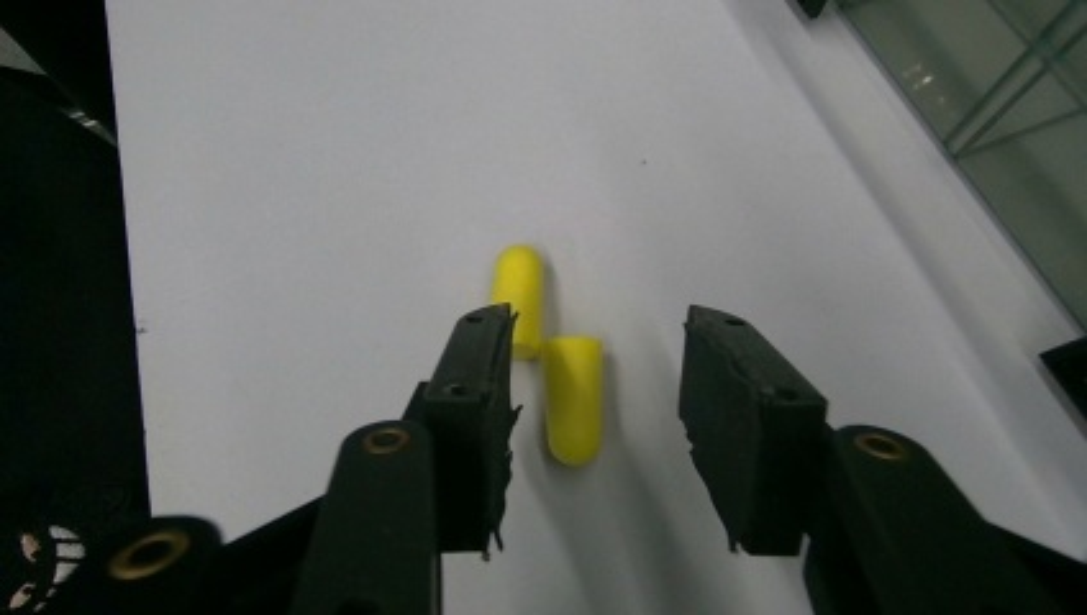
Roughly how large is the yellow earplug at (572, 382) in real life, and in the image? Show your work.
Actual span ~ 2.5 cm
Opposite edges: (572, 336), (572, 465)
Apparent span = 465 - 336 = 129 px
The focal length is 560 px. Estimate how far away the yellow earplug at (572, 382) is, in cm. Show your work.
Distance from the camera = focal length * actual span / apparent span = 560 * 2.5 / 129 = 10.9 cm
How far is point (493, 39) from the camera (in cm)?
15.4
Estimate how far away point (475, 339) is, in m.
0.082
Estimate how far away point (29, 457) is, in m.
0.164
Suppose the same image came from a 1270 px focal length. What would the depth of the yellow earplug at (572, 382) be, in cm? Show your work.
Distance from the camera = focal length * actual span / apparent span = 1270 * 2.5 / 129 = 24.6 cm
